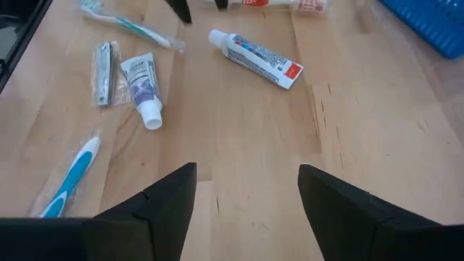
Input: What's the white red-marked toothpaste tube at (272, 66)'s width?
Output: Roughly 2.5 centimeters.
Input: So how far is the white red-marked toothpaste tube at (272, 66) from the toothbrush at (84, 159)?
Output: Roughly 19.2 centimeters.
Input: Please estimate the real-world length of the white red-marked toothpaste tube at (272, 66), taking its longest visible dimension.
Output: Roughly 10.4 centimeters.
